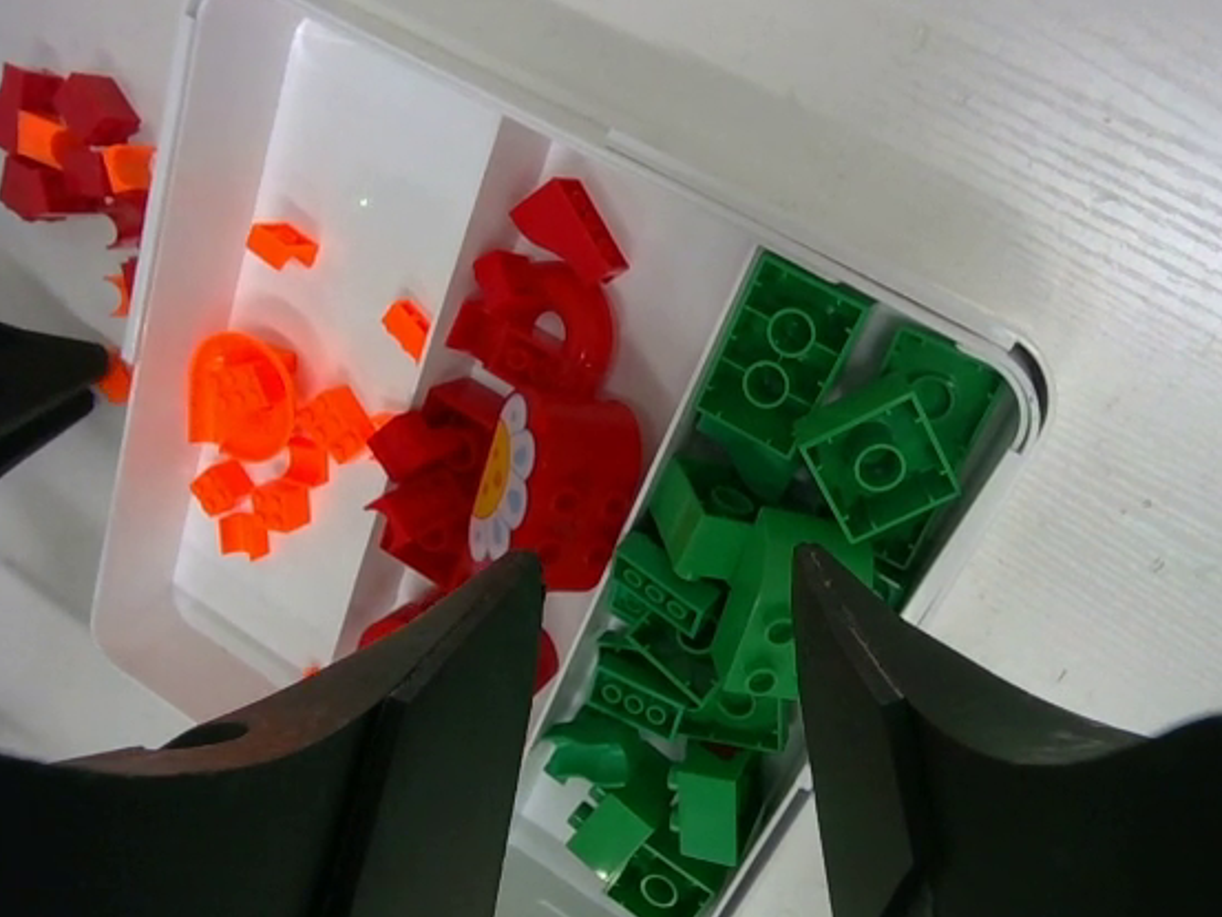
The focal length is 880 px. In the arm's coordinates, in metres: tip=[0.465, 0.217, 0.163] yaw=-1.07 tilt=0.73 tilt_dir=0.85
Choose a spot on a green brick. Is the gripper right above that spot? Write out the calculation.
Green brick: at (876, 458)
Where the gripper would land: (781, 454)
Error right in the picture ≈ 0.026 m
Error up in the picture ≈ 0.000 m
Picture right, in the arm's axes = (cos(yaw), sin(yaw)) = (cos(-1.07), sin(-1.07)) = (0.480, -0.877)
Picture up, in the arm's axes = (-sin(yaw), cos(yaw)) = (0.877, 0.480)
Move = error right * picture right + error up * picture up = 0.026 * (0.480, -0.877) + 0.000 * (0.877, 0.480) = (0.012, -0.023) m
Goal = tip + move = (0.465, 0.217) + (0.012, -0.023) = (0.477, 0.194) m
Length of the move = sqrt(0.012^2 + (-0.023)^2) = 0.026 m
Lined up (within 0.02 m)? 0.026 >= 0.02, so no
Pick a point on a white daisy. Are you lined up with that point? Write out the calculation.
White daisy: at (502, 496)
Where the gripper would land: (781, 454)
Error right in the picture ≈ -0.081 m
Error up in the picture ≈ -0.015 m
Picture right, in the arm's axes = (cos(yaw), sin(yaw)) = (cos(-1.07), sin(-1.07)) = (0.480, -0.877)
Picture up, in the arm's axes = (-sin(yaw), cos(yaw)) = (0.877, 0.480)
Move = error right * picture right + error up * picture up = -0.081 * (0.480, -0.877) + (-0.015) * (0.877, 0.480) = (-0.052, 0.064) m
Goal = tip + move = (0.465, 0.217) + (-0.052, 0.064) = (0.413, 0.281) m
Length of the move = sqrt((-0.052)^2 + 0.064^2) = 0.082 m
Lined up (within 0.02 m)? 0.082 >= 0.02, so no
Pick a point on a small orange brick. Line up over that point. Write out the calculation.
Small orange brick: at (222, 485)
Where the gripper would land: (781, 454)
Error right in the picture ≈ -0.221 m
Error up in the picture ≈ -0.027 m
Picture right, in the arm's axes = (cos(yaw), sin(yaw)) = (cos(-1.07), sin(-1.07)) = (0.480, -0.877)
Picture up, in the arm's axes = (-sin(yaw), cos(yaw)) = (0.877, 0.480)
Move = error right * picture right + error up * picture up = -0.221 * (0.480, -0.877) + (-0.027) * (0.877, 0.480) = (-0.130, 0.181) m
Goal = tip + move = (0.465, 0.217) + (-0.130, 0.181) = (0.335, 0.398) m
Length of the move = sqrt((-0.130)^2 + 0.181^2) = 0.223 m
Lined up already (within 0.02 m)? 0.223 >= 0.02, so no
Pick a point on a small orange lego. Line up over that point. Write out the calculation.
Small orange lego: at (277, 241)
Where the gripper would land: (781, 454)
Error right in the picture ≈ -0.175 m
Error up in the picture ≈ 0.062 m
Picture right, in the arm's axes = (cos(yaw), sin(yaw)) = (cos(-1.07), sin(-1.07)) = (0.480, -0.877)
Picture up, in the arm's axes = (-sin(yaw), cos(yaw)) = (0.877, 0.480)
Move = error right * picture right + error up * picture up = -0.175 * (0.480, -0.877) + 0.062 * (0.877, 0.480) = (-0.030, 0.183) m
Goal = tip + move = (0.465, 0.217) + (-0.030, 0.183) = (0.435, 0.400) m
Length of the move = sqrt((-0.030)^2 + 0.183^2) = 0.185 m
Lined up already (within 0.02 m)? 0.185 >= 0.02, so no
